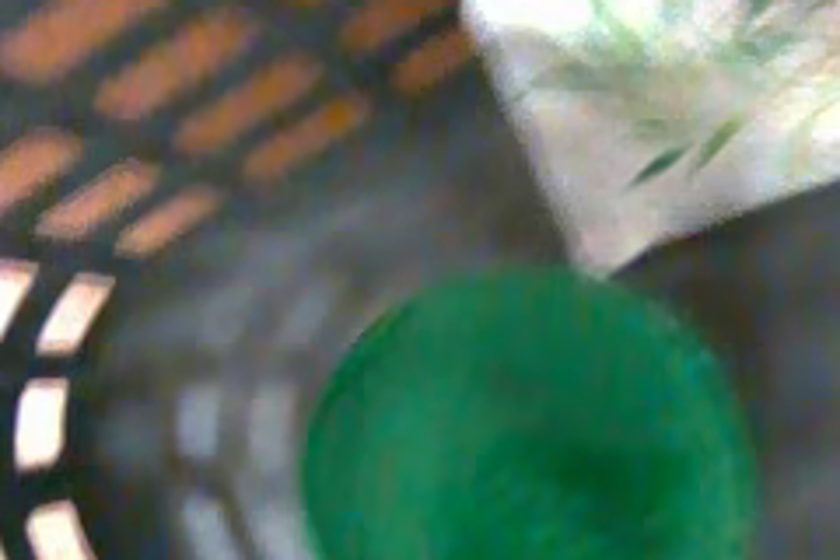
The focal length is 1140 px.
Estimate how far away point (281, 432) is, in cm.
25.3
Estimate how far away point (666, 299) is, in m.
0.238
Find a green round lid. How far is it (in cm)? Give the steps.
Pixel: (530, 495)
Edge pixels: (314, 537), (747, 451)
Apparent size = sqrt((747 - 314)^2 + (537 - 451)^2) = 441 px
Physical size ≈ 6.3 cm
Depth = focal length * physical size / apparent size = 1140 * 6.3 / 441 = 16.3 cm
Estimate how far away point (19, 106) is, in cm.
17.0
